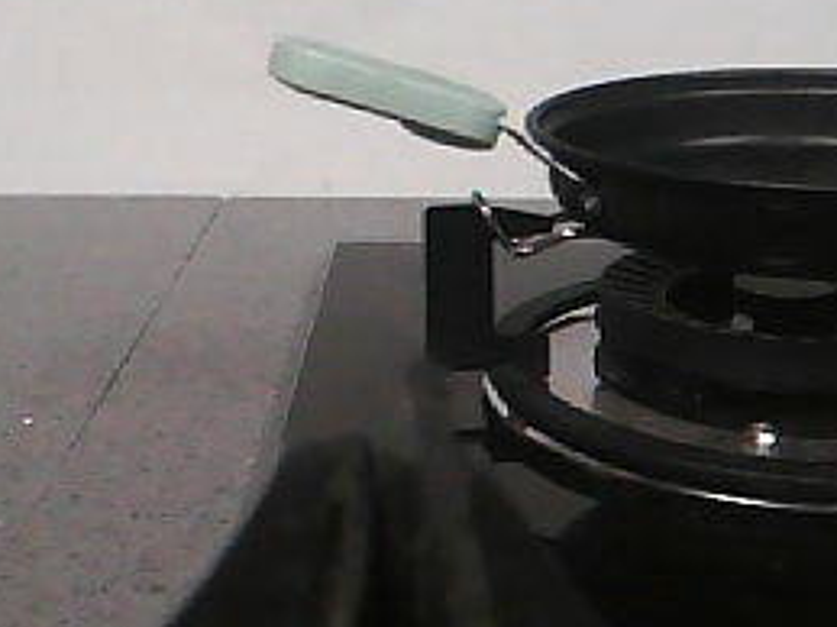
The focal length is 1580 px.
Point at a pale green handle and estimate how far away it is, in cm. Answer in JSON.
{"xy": [447, 111], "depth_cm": 41.0}
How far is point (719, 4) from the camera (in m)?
0.723
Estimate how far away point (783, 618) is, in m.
0.350
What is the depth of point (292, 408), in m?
0.482
